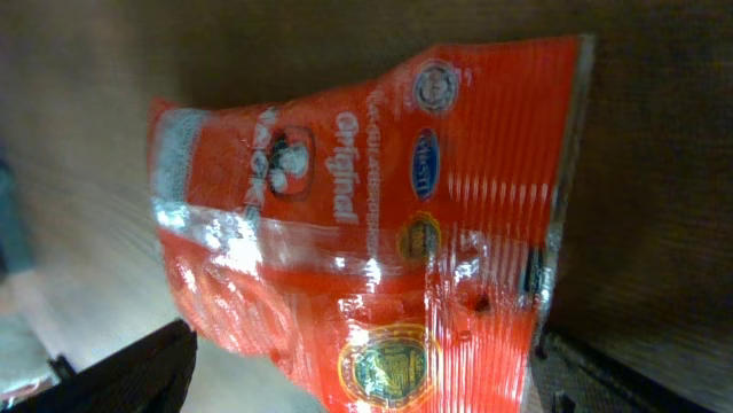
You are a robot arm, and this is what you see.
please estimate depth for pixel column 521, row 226 Roughly 7.7cm.
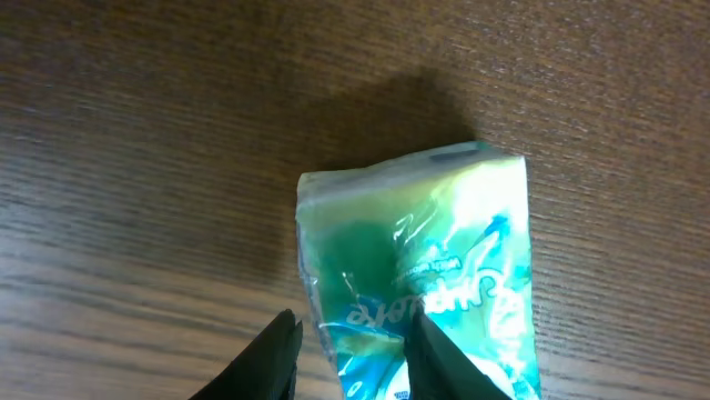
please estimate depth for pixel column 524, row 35 Roughly 9.7cm.
